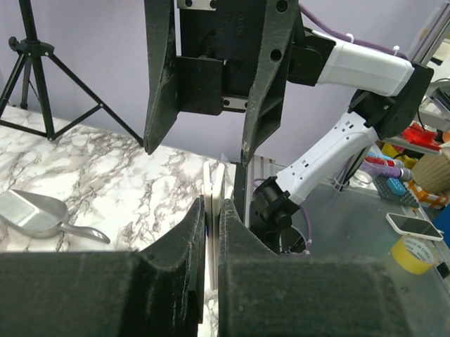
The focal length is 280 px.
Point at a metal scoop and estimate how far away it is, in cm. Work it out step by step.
Location: (38, 215)
Opposite edges: (51, 237), (58, 200)
Size in pixels = √((58 - 51)² + (237 - 200)²) = 38 px
Physical size ≈ 7.1 cm
Distance from the camera = focal length × physical size / size in pixels = 280 × 7.1 / 38 = 52.3 cm
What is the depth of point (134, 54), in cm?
70.4
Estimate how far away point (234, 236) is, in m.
0.093
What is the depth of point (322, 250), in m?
0.640
